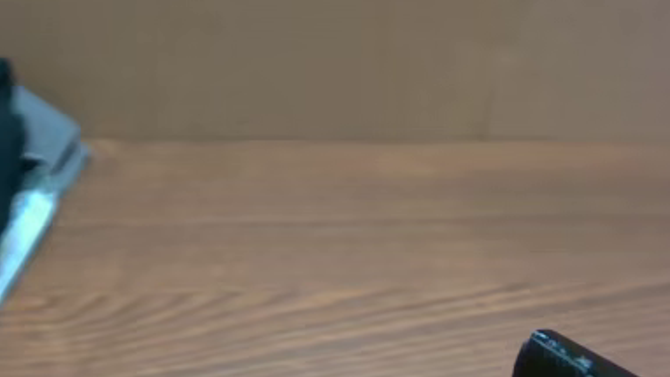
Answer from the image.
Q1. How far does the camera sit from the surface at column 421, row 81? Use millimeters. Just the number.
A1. 653

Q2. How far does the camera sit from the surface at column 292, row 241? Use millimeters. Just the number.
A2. 490

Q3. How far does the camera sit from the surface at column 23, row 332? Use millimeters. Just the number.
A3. 362

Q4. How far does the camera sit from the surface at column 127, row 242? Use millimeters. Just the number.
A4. 455

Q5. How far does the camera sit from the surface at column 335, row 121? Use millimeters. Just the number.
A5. 653

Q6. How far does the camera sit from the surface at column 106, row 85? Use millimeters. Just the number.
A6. 562

